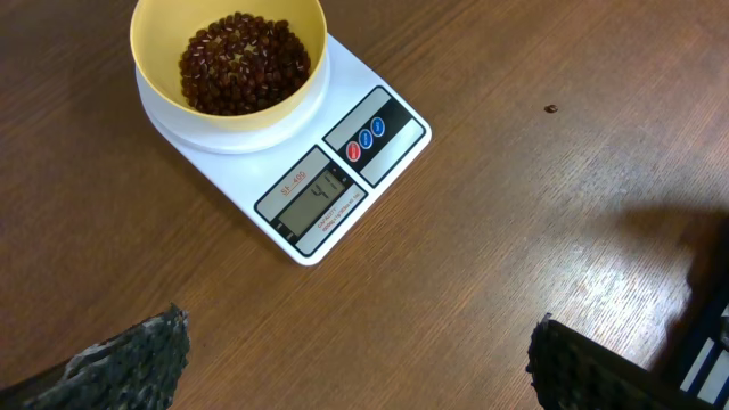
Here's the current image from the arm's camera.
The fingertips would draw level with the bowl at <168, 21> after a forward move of twenty centimetres.
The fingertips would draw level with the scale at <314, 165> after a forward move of twenty centimetres.
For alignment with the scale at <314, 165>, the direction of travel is left.
